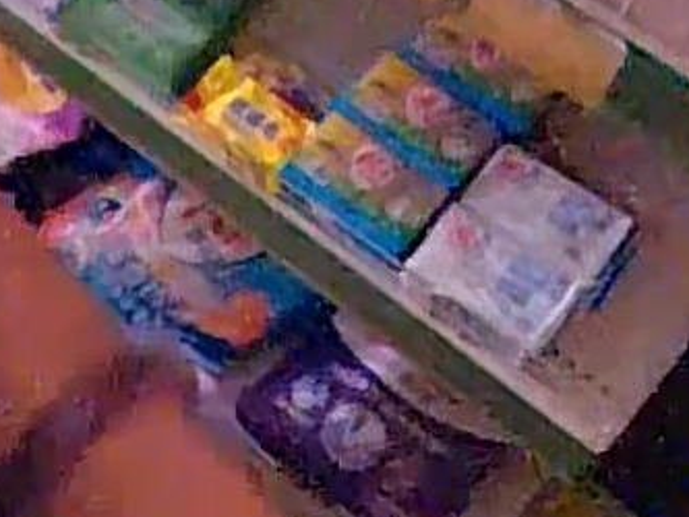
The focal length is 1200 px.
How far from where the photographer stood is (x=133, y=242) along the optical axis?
1238 mm

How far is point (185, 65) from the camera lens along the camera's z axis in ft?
3.41

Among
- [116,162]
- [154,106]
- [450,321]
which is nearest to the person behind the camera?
[450,321]

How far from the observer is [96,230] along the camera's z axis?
4.051 feet

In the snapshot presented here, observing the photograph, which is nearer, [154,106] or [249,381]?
[154,106]

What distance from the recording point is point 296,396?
1214 millimetres

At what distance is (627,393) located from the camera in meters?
0.95

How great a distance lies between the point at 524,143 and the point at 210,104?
25.7 centimetres

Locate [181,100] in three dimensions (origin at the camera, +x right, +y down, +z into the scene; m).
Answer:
(-0.142, -0.138, 1.037)

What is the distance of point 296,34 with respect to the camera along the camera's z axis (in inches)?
38.74

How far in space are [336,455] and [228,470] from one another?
4.67 inches

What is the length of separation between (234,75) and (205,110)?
44 millimetres

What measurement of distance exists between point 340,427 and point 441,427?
0.10 meters

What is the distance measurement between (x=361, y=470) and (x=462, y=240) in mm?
367

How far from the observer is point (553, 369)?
93.6cm

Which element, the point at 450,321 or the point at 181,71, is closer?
the point at 450,321

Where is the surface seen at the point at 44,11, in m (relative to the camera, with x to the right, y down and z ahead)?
(-0.273, -0.226, 1.078)

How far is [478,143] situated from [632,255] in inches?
5.73

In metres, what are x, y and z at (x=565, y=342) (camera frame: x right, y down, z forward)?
(0.166, 0.063, 0.932)

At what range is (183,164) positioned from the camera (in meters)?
1.17

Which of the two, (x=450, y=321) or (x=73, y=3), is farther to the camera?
(x=73, y=3)

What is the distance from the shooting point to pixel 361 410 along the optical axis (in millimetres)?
1203

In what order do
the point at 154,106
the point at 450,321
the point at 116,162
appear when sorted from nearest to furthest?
the point at 450,321 → the point at 154,106 → the point at 116,162
